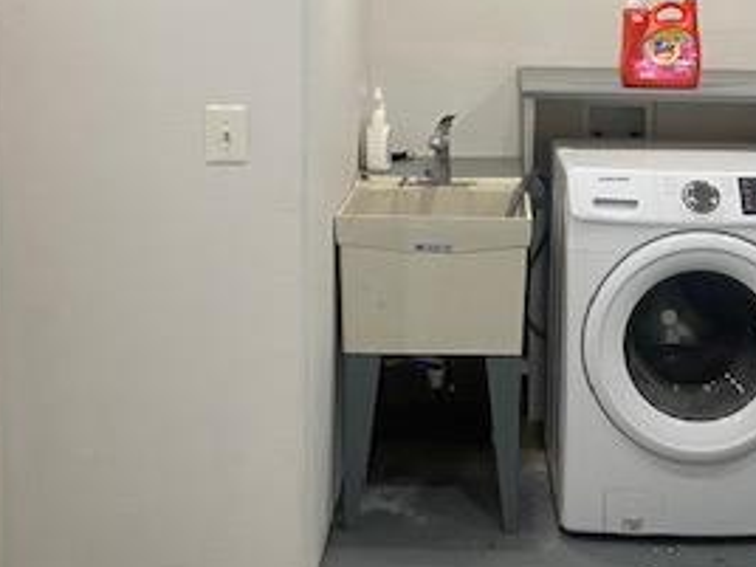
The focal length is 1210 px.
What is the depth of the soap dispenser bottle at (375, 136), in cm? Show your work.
Edges: (378, 86), (378, 175)
Physical size ≈ 27.8 cm
Apparent size = 175 − 86 = 89 px
Distance = focal length × physical size ÷ apparent size = 1210 × 27.8 ÷ 89 = 378.0 cm
